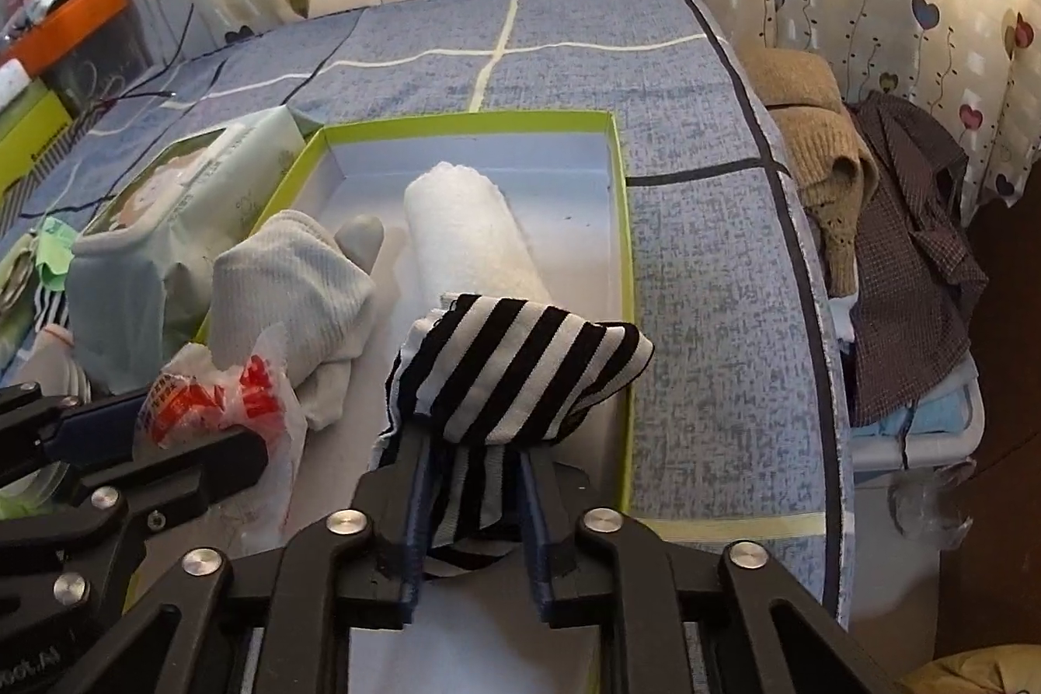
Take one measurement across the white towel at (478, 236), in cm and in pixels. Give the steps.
Real size ≈ 4.1 cm
Edges: (414, 250), (519, 228)
Size in pixels = √((519 - 414)² + (250 - 228)²) = 107 px
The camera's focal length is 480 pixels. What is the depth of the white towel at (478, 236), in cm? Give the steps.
Distance = focal length · real size / size in pixels = 480 · 4.1 / 107 = 18.4 cm
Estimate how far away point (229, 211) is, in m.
0.186
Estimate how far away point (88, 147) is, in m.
0.454
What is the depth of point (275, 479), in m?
0.117
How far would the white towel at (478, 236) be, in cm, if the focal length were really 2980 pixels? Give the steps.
Distance = focal length · real size / size in pixels = 2980 · 4.1 / 107 = 114.2 cm
